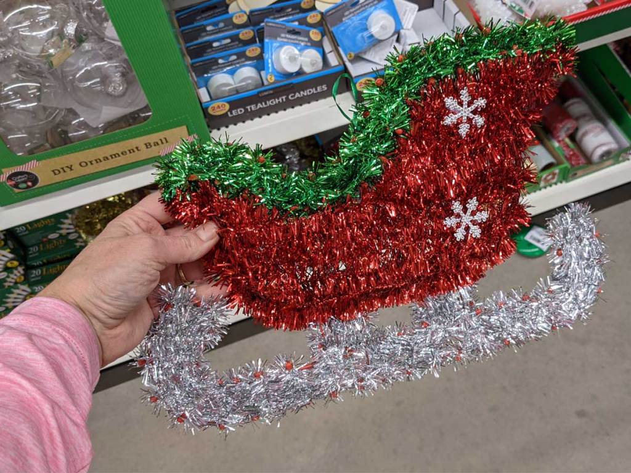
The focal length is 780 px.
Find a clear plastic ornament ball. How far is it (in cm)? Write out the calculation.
Position in the image: (100, 76)
Endpoints: (64, 61), (141, 93)
Apparent span = sqrt((141 - 64)**2 + (93 - 61)**2) = 83 px
True span ~ 8.4 cm
Distance = focal length * true span / apparent span = 780 * 8.4 / 83 = 78.9 cm
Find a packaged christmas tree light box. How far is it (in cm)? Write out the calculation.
Position in the image: (47, 229)
Endpoints: (15, 235), (74, 223)
Apparent span = sqrt((74 - 15)**2 + (235 - 223)**2) = 60 px
True span ~ 8.0 cm
Distance = focal length * true span / apparent span = 780 * 8.0 / 60 = 104.0 cm
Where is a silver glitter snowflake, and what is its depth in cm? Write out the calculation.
Position in the image: (464, 111)
Endpoints: (458, 132), (476, 98)
Apparent span = sqrt((476 - 458)**2 + (132 - 98)**2) = 38 px
True span ~ 3.4 cm
Distance = focal length * true span / apparent span = 780 * 3.4 / 38 = 69.8 cm
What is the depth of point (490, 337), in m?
0.773
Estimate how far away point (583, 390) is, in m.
1.079
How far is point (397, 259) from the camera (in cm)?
76.6
